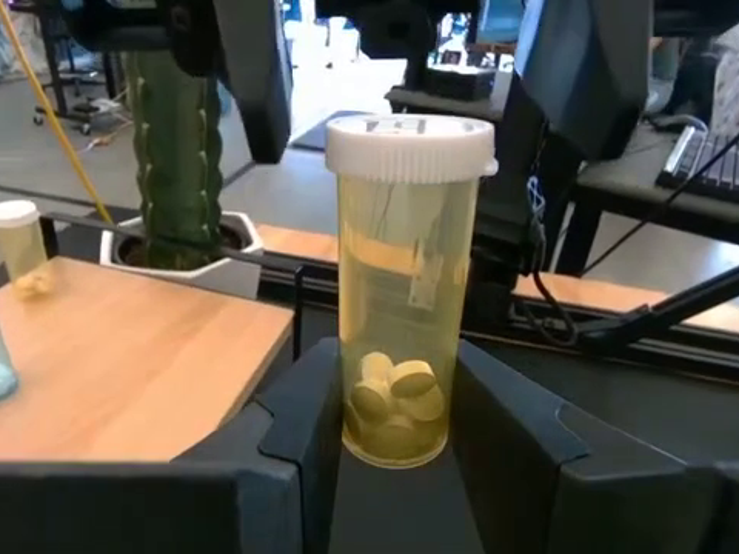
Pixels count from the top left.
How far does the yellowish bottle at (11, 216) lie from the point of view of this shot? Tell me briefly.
The yellowish bottle at (11, 216) is at a depth of 11.7 in.

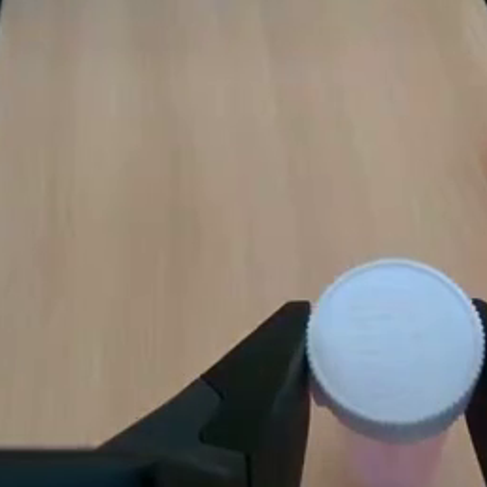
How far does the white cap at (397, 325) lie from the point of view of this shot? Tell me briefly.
The white cap at (397, 325) is at a depth of 3.7 in.

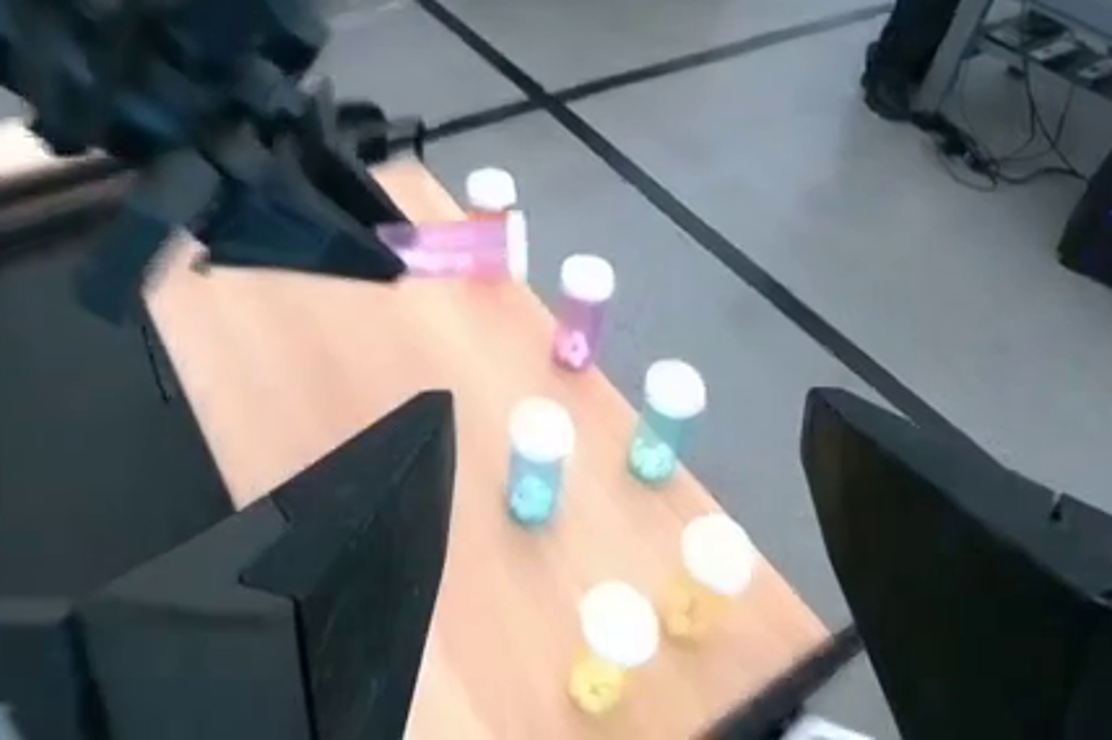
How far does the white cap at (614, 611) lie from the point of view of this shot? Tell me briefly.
The white cap at (614, 611) is at a depth of 11.9 in.

